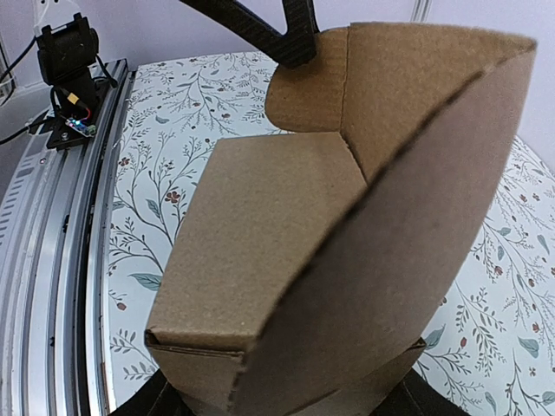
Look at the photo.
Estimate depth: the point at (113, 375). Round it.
17 cm
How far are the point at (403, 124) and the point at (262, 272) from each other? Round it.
5 cm
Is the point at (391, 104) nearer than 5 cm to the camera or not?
no
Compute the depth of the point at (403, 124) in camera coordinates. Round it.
6 cm
